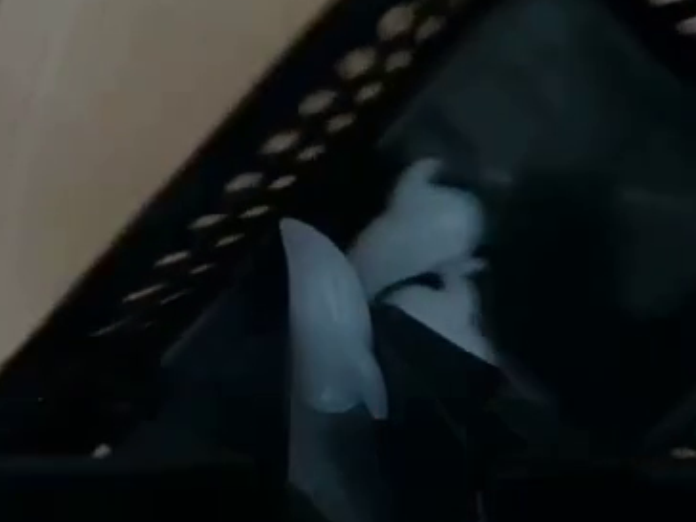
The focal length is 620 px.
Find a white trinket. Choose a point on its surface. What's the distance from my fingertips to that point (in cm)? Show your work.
Where the fingertips would meet: at (345, 336), depth ≈ 11.0 cm
White trinket: at (324, 327), depth ≈ 9.8 cm
Ahead = object depth - fingertip depth = 9.8 - 11.0 = -1.2 cm
Right of the fingertips ≈ -0.4 cm
Down from the fingertips ≈ -0.3 cm
Total distance = √(ahead² + right² + down²) = √((-1.2)² + (-0.4)² + (-0.3)²) = 1.3 cm
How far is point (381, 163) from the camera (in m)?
0.11
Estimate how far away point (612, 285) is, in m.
0.11
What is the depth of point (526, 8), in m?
0.11
